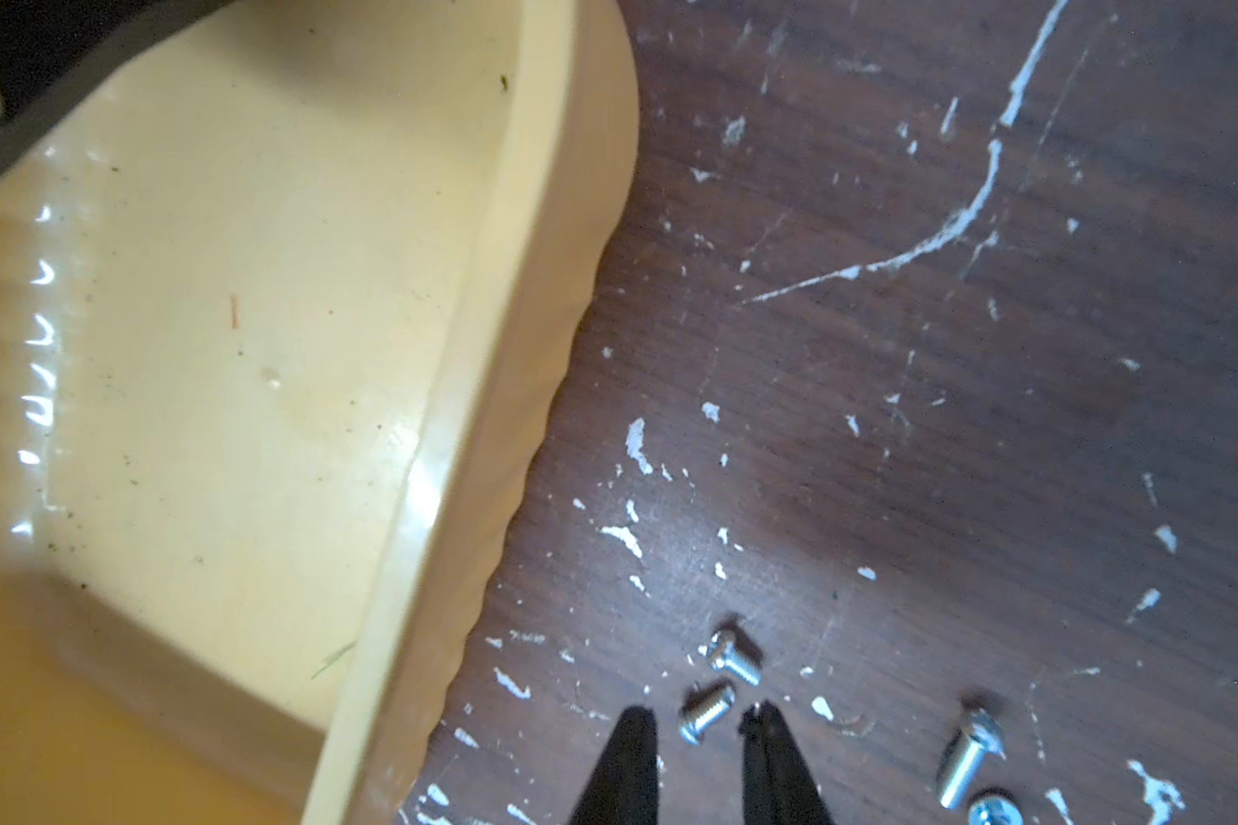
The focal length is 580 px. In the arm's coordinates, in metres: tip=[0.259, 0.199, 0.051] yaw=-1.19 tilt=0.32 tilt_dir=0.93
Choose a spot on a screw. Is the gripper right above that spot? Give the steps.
Screw: pixel (996, 818)
Spot straight below the gripper: (725, 609)
Gap right in the picture ≈ 0.064 m
Gap up in the picture ≈ -0.042 m
Picture right, in the arm's axes = (cos(yaw), sin(yaw)) = (cos(-1.19), sin(-1.19)) = (0.372, -0.928)
Picture up, in the arm's axes = (-sin(yaw), cos(yaw)) = (0.928, 0.372)
Move = gap right · picture right + gap up · picture up = 0.064 · (0.372, -0.928) + (-0.042) · (0.928, 0.372) = (-0.015, -0.075) m
New position = tip + move = (0.259, 0.199) + (-0.015, -0.075) = (0.244, 0.124) m
Distance to move = √((-0.015)² + (-0.075)²) = 0.076 m
Lined up (within 0.02 m)? 0.076 ≥ 0.02, so no
